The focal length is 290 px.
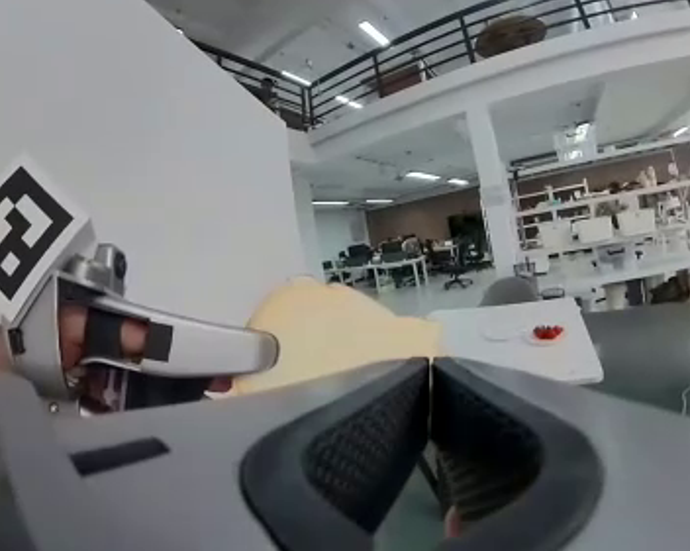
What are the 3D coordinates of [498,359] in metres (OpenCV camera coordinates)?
(0.448, 0.273, 0.816)

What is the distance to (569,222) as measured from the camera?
2.251 m

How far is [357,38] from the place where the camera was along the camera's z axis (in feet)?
16.912

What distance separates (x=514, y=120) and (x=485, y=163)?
5.376 ft

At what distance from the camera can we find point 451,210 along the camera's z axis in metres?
6.475

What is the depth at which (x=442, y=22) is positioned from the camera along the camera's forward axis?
2593 millimetres

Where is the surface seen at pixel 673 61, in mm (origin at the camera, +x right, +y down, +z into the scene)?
(2848, -1821, 1120)

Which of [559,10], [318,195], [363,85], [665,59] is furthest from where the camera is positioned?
[318,195]

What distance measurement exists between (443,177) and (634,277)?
14.543ft

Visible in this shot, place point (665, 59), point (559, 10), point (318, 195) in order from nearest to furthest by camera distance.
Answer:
point (665, 59), point (559, 10), point (318, 195)

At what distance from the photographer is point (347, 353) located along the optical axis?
0.202 metres

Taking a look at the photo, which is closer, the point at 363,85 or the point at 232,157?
the point at 232,157

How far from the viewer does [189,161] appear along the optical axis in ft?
4.214

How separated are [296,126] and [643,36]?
4562 millimetres

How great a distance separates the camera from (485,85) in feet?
7.757

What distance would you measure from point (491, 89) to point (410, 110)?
0.971 meters

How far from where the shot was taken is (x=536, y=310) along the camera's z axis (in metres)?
1.070

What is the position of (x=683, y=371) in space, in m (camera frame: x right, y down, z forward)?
(1.988, 0.749, 1.087)

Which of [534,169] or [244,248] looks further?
[534,169]

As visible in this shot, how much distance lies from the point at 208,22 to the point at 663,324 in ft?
27.342

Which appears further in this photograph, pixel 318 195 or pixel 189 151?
pixel 318 195

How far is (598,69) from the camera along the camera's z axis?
1.600 meters

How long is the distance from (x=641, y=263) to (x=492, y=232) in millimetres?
1690
